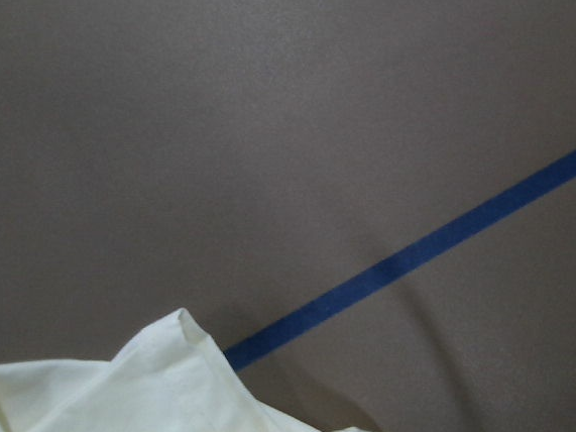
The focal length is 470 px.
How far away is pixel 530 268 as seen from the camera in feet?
0.654

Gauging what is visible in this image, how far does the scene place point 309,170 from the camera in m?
0.201

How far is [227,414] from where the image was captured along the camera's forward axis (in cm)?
18.4

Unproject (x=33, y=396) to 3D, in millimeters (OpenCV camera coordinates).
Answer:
(-104, 73, 188)

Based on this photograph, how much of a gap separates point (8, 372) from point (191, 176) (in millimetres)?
109

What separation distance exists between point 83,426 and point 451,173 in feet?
0.601

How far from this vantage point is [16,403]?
188mm

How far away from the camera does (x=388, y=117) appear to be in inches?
8.01

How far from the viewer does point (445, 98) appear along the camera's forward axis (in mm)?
205

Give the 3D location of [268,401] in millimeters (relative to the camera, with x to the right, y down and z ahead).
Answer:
(-8, 77, 192)

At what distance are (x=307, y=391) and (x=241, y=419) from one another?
2.9cm

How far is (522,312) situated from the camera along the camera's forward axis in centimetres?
19.8

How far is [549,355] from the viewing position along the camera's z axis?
0.644ft

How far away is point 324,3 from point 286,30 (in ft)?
0.068

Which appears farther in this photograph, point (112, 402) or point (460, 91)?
point (460, 91)

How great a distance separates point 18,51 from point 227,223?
11.8 centimetres

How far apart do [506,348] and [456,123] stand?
9.8cm

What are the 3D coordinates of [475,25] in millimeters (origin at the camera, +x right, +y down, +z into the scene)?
(83, -84, 208)

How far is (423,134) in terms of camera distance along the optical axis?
20.3 cm
